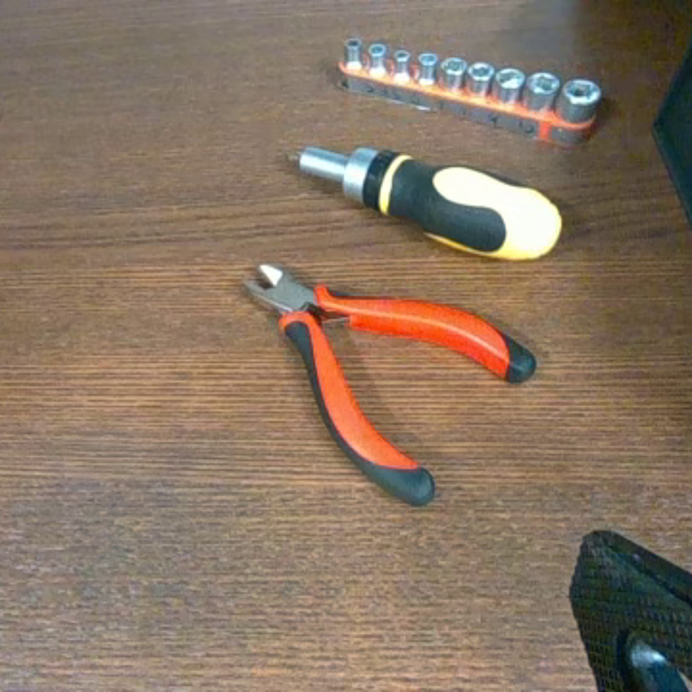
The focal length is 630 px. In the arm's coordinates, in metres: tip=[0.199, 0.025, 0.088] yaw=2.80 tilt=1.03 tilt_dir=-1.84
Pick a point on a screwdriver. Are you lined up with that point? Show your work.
Screwdriver: at (481, 214)
Spot straight below the gripper: (321, 652)
Error right in the image ≈ 0.064 m
Error up in the image ≈ 0.140 m
Image right, in the arm's axes = (cos(yaw), sin(yaw)) = (cos(2.80), sin(2.80)) = (-0.942, 0.335)
Image up, in the arm's axes = (-sin(yaw), cos(yaw)) = (-0.335, -0.942)
Move = error right × image right + error up × image up = 0.064 × (-0.942, 0.335) + 0.140 × (-0.335, -0.942) = (-0.107, -0.110) m
New position = tip + move = (0.199, 0.025) + (-0.107, -0.110) = (0.092, -0.085) m
Distance to move = √((-0.107)² + (-0.110)²) = 0.153 m
Lined up (within 0.02 m)? 0.153 ≥ 0.02, so no
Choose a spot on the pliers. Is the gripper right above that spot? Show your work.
Pliers: at (433, 323)
Spot straight below the gripper: (321, 652)
Error right in the image ≈ 0.043 m
Error up in the image ≈ 0.104 m
Image right, in the arm's axes = (cos(yaw), sin(yaw)) = (cos(2.80), sin(2.80)) = (-0.942, 0.335)
Image up, in the arm's axes = (-sin(yaw), cos(yaw)) = (-0.335, -0.942)
Move = error right × image right + error up × image up = 0.043 × (-0.942, 0.335) + 0.104 × (-0.335, -0.942) = (-0.075, -0.084) m
New position = tip + move = (0.199, 0.025) + (-0.075, -0.084) = (0.124, -0.059) m
Distance to move = √((-0.075)² + (-0.084)²) = 0.113 m
Lined up (within 0.02 m)? 0.113 ≥ 0.02, so no
